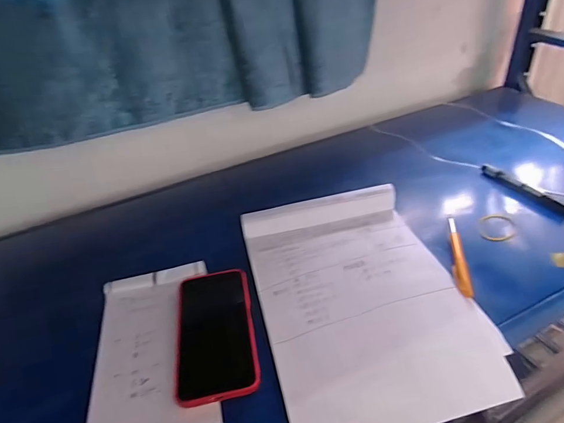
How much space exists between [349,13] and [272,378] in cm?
57.7

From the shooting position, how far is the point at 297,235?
53.1 cm

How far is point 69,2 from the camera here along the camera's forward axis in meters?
0.519

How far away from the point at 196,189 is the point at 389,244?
37.3cm

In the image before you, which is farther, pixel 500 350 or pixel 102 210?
pixel 102 210

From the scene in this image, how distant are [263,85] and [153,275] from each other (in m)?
0.354

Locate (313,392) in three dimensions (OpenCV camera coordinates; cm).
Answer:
(2.9, 16.5, 34.0)

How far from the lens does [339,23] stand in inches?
25.91

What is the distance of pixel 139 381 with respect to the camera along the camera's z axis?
1.236 feet

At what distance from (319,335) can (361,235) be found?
6.56 inches

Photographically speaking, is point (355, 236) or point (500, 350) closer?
point (500, 350)

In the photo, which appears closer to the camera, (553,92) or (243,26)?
(243,26)

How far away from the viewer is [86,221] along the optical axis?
0.640 metres

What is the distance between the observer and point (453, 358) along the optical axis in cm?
35.6

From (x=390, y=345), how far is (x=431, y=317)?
0.058 metres

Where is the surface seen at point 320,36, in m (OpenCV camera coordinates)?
(0.065, -0.281, 0.659)

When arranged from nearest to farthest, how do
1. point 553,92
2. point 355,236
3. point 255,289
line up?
point 255,289 → point 355,236 → point 553,92

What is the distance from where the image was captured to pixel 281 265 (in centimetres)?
48.1

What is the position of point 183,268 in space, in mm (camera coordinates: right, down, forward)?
(-120, 72, 489)

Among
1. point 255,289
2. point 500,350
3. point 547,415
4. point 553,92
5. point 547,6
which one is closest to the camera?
point 500,350

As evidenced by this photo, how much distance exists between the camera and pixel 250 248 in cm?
51.2

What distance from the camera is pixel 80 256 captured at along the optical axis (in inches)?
24.00

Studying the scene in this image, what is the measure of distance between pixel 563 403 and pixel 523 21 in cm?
78.6
